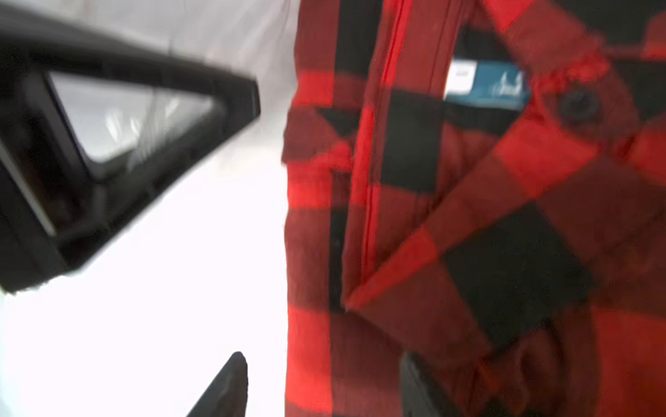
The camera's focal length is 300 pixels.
Is distance camera to the point at (x=159, y=162) smaller than 20 centimetres? Return a boolean.
True

how far apart the point at (x=377, y=10) and the point at (x=278, y=245)
Answer in centimeters.
11.5 centimetres

Seen from the camera, which is farther off, the point at (x=327, y=185) or the point at (x=117, y=220)?
The point at (x=327, y=185)

Has the point at (x=278, y=245) got more than 10 centimetres of space between it and the camera? Return a boolean.
True

What is the depth value of the point at (x=2, y=242) (centimeters)?
7.4 centimetres

